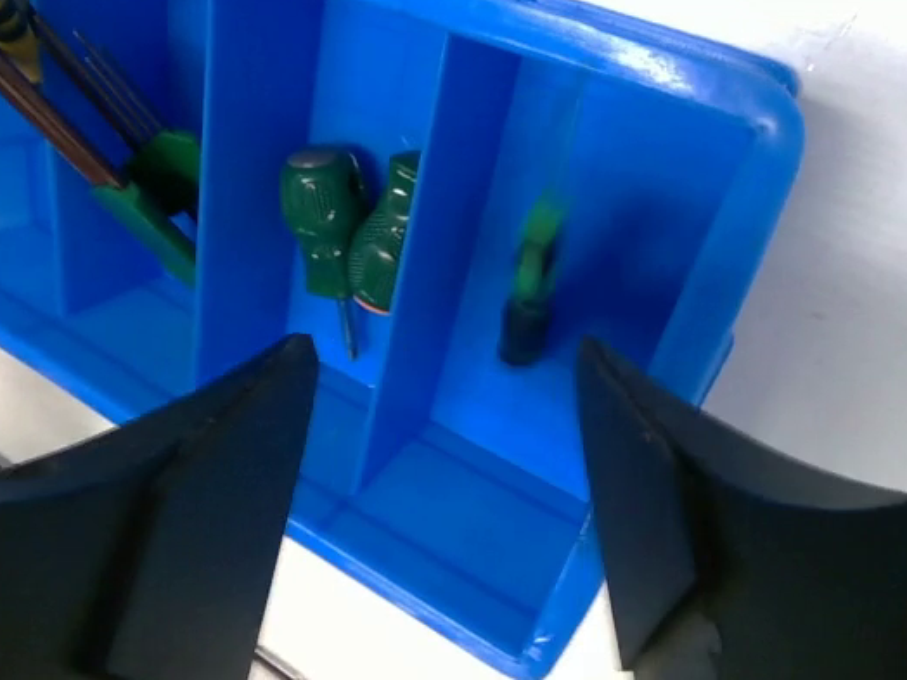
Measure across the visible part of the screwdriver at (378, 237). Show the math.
Real size: about 5.9 cm
Edges: (364, 306), (396, 154)
Size in the image = sqrt((396 - 364)^2 + (306 - 154)^2) = 155 px
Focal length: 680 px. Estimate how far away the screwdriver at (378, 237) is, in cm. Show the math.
Distance = focal length * real size / size in the image = 680 * 5.9 / 155 = 25.9 cm
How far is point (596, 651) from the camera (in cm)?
31.8
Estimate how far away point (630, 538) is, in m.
0.101
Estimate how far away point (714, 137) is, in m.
0.210
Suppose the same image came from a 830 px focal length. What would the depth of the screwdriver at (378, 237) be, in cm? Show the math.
Distance = focal length * real size / size in the image = 830 * 5.9 / 155 = 31.6 cm
